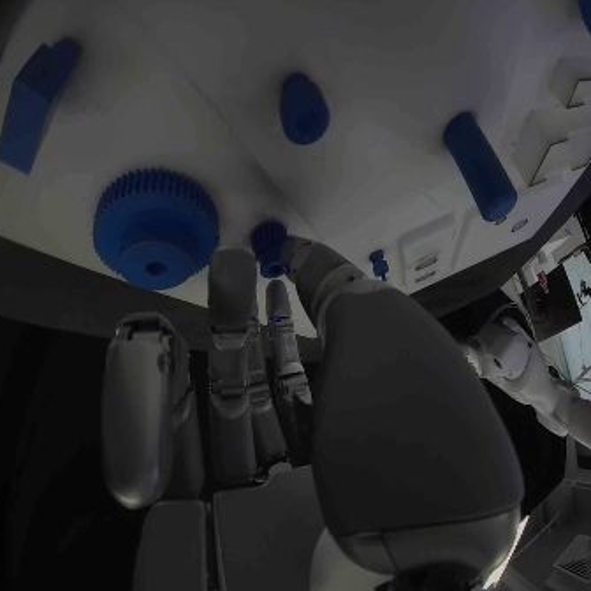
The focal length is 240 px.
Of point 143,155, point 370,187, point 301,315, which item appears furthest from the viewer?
point 301,315

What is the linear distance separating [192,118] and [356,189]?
0.076 m

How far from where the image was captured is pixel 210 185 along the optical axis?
10.6 centimetres

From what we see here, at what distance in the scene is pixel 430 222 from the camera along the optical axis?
17.3 cm

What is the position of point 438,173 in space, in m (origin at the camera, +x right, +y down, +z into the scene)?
(0.074, -0.054, 0.105)

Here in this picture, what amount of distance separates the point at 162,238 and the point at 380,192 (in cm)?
10.5

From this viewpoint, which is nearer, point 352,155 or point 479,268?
point 352,155

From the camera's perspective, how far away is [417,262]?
0.219 metres

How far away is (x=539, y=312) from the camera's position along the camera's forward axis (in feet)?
3.411

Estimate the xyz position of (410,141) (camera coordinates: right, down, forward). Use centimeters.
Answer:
(4.8, -5.5, 8.8)

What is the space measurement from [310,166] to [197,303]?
0.456ft

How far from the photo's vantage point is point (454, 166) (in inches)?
3.98

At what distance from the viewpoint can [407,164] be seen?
3.88 inches

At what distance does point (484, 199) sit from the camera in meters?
0.072

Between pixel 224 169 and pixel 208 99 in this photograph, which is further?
pixel 224 169

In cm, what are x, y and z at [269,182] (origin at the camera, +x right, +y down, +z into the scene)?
(-1.3, -4.5, 11.3)

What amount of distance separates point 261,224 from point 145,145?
73 mm

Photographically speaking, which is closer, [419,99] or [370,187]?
[419,99]

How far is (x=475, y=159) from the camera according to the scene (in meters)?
0.073

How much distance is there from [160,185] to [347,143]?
0.076 m

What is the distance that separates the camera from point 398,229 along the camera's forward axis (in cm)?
17.6

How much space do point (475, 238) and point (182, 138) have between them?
25.6 cm

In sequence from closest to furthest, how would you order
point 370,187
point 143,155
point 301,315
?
point 143,155 → point 370,187 → point 301,315
